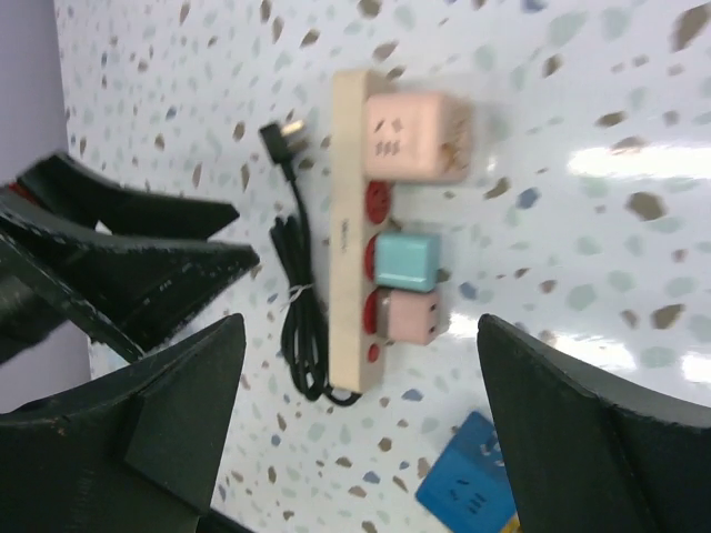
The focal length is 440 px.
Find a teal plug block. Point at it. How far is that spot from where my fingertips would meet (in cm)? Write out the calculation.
Where the fingertips would meet: at (360, 326), depth ≈ 14.9 cm
Teal plug block: at (406, 255), depth ≈ 32.6 cm
Forward = object depth − fingertip depth = 32.6 − 14.9 = 17.7 cm
Right of the fingertips ≈ 3.2 cm
Down from the fingertips ≈ -3.1 cm
Distance = √(forward² + right² + down²) = √(17.7² + 3.2² + (-3.1)²) = 18.3 cm
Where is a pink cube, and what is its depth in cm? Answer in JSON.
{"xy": [418, 132], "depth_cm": 27.8}
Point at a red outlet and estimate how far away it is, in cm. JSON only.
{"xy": [379, 189], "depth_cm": 33.4}
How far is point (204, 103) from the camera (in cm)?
45.5
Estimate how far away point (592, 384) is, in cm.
8.6
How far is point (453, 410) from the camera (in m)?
0.360
